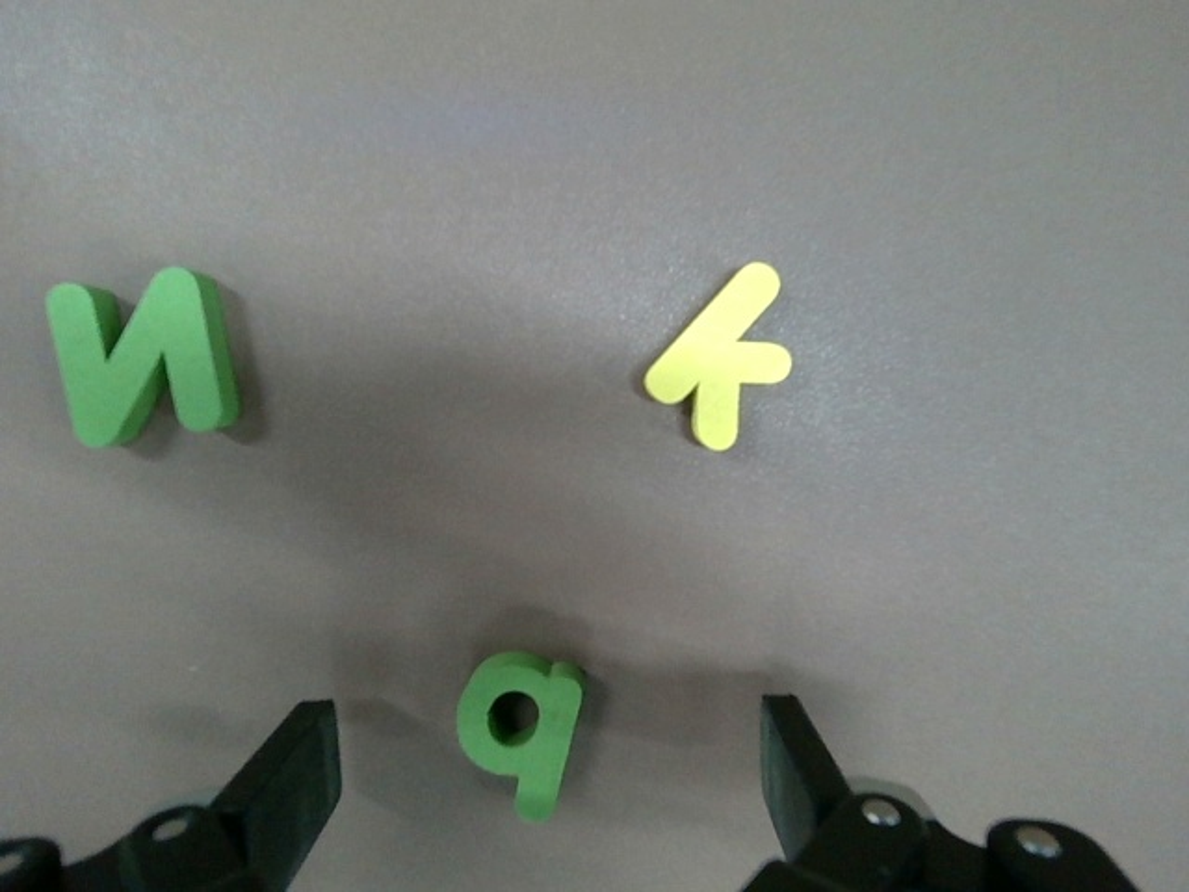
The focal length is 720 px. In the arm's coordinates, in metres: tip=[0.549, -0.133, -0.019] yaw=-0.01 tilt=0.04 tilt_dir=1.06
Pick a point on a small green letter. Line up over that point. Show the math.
Small green letter: pixel (530, 753)
Where the gripper would land: (550, 710)
Offset right in the image ~ -0.004 m
Offset up in the image ~ -0.001 m
Image right, in the arm's axes = (cos(yaw), sin(yaw)) = (cos(-0.01), sin(-0.01)) = (1.000, -0.010)
Image up, in the arm's axes = (-sin(yaw), cos(yaw)) = (0.010, 1.000)
Move = offset right * image right + offset up * image up = -0.004 * (1.000, -0.010) + (-0.001) * (0.010, 1.000) = (-0.004, -0.001) m
New position = tip + move = (0.549, -0.133) + (-0.004, -0.001) = (0.545, -0.134) m
Distance to move = sqrt((-0.004)**2 + (-0.001)**2) = 0.004 m
Lined up already (within 0.02 m)? 0.004 < 0.02, so yes
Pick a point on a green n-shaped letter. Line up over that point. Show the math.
Green n-shaped letter: pixel (171, 344)
Where the gripper would land: (550, 710)
Offset right in the image ~ -0.070 m
Offset up in the image ~ 0.082 m
Image right, in the arm's axes = (cos(yaw), sin(yaw)) = (cos(-0.01), sin(-0.01)) = (1.000, -0.010)
Image up, in the arm's axes = (-sin(yaw), cos(yaw)) = (0.010, 1.000)
Move = offset right * image right + offset up * image up = -0.070 * (1.000, -0.010) + 0.082 * (0.010, 1.000) = (-0.069, 0.083) m
New position = tip + move = (0.549, -0.133) + (-0.069, 0.083) = (0.480, -0.050) m
Distance to move = sqrt((-0.069)**2 + 0.083**2) = 0.108 m
Lined up already (within 0.02 m)? 0.108 >= 0.02, so no
